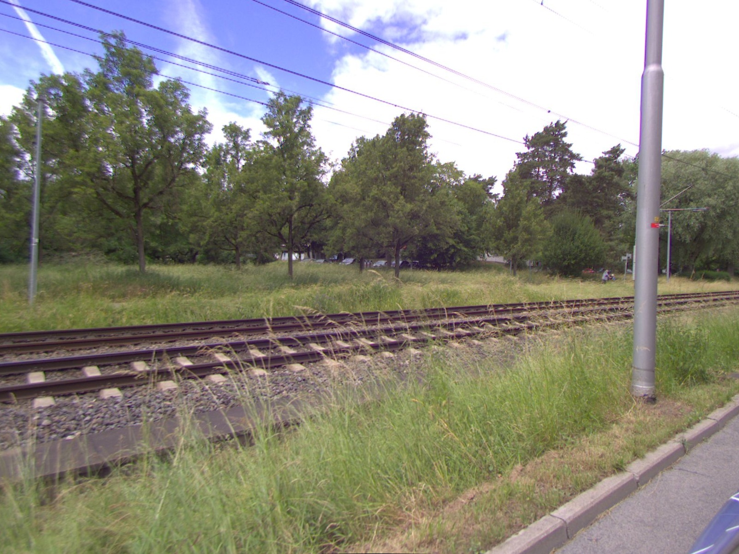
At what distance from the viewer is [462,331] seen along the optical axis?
11.5 metres

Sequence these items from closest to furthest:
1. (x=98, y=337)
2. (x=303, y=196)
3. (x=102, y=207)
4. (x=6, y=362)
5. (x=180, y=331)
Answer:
(x=6, y=362)
(x=98, y=337)
(x=180, y=331)
(x=102, y=207)
(x=303, y=196)

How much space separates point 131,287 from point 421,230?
15.6 metres

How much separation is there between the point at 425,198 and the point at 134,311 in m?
17.2

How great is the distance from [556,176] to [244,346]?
48763mm

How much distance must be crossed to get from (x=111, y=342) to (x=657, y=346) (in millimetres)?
8941

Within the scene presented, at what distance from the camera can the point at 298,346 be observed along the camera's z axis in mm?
8872

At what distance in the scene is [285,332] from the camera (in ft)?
34.6

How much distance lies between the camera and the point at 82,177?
16331mm

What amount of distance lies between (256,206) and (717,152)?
6312 centimetres

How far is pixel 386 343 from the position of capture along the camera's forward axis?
8.41 meters

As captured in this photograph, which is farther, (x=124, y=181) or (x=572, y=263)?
(x=572, y=263)

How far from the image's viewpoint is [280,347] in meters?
8.61

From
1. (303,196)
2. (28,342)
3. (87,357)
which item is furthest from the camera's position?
(303,196)

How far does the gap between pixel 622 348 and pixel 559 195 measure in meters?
53.3

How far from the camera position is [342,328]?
35.5 feet

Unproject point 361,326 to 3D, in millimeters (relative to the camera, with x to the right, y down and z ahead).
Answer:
(-181, 1190, 11395)

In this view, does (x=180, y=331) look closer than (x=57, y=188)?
Yes

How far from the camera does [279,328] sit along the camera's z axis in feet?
35.1

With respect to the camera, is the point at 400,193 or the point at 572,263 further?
the point at 572,263

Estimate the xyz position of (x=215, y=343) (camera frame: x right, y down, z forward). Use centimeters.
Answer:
(-264, 111, 796)

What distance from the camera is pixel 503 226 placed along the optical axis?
36.6 m

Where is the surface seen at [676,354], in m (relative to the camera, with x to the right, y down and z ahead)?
(4.14, 1.01, 6.11)
